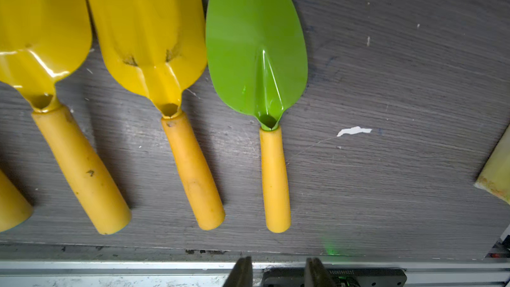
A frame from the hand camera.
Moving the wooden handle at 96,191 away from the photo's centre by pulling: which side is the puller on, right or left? left
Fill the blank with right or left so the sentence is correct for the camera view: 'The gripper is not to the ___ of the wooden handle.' left
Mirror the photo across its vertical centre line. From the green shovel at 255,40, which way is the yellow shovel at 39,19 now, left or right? right
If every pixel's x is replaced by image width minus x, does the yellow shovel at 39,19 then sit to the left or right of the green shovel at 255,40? right
